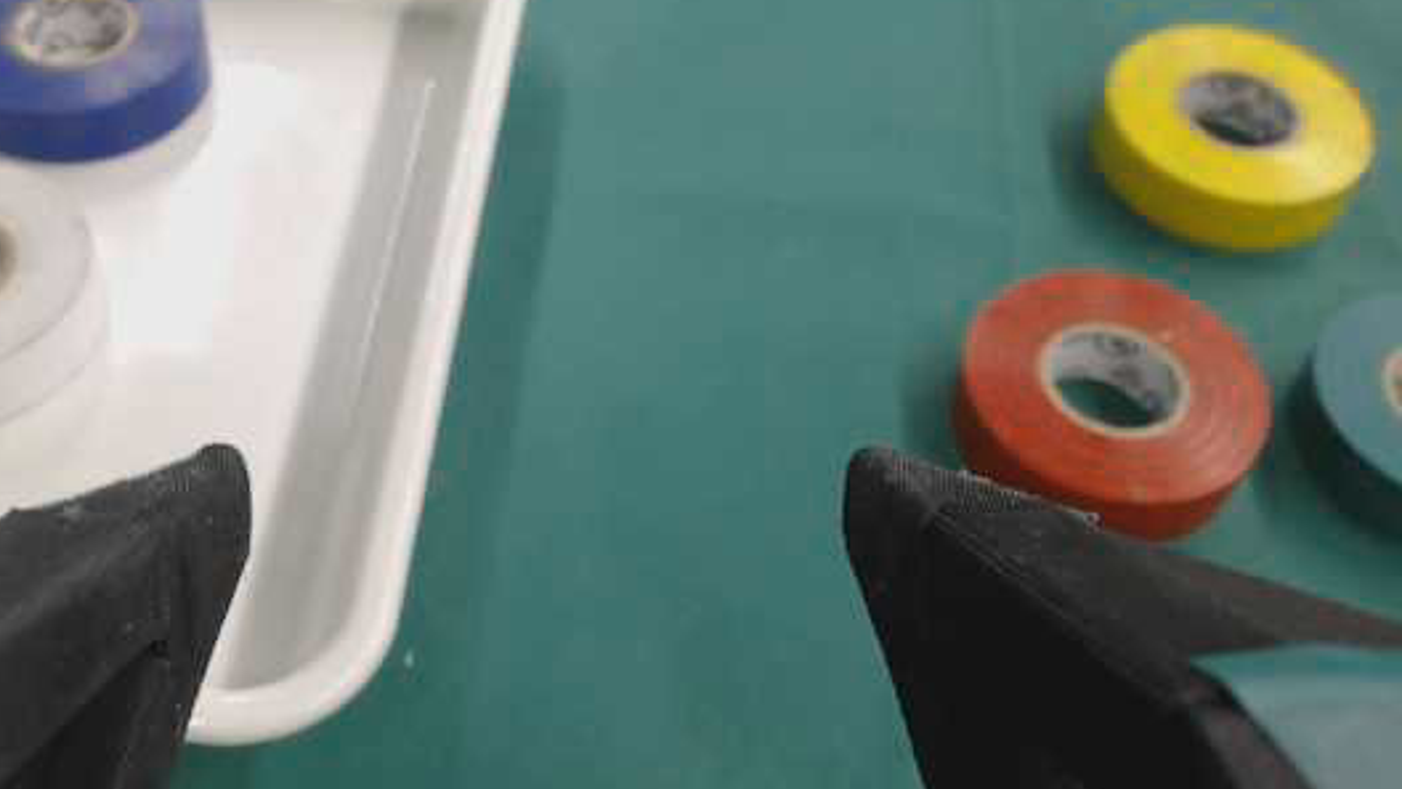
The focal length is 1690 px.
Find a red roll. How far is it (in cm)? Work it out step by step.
Position in the image: (1018, 389)
Edges: (964, 335), (1260, 455)
Span in the image = sqrt((1260 - 964)^2 + (455 - 335)^2) = 319 px
True span ≈ 7.5 cm
Depth = focal length * true span / span in the image = 1690 * 7.5 / 319 = 39.7 cm
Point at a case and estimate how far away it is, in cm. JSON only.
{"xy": [450, 110], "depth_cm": 46.8}
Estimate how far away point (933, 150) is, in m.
0.494
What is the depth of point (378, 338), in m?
0.438
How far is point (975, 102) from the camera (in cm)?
50.7
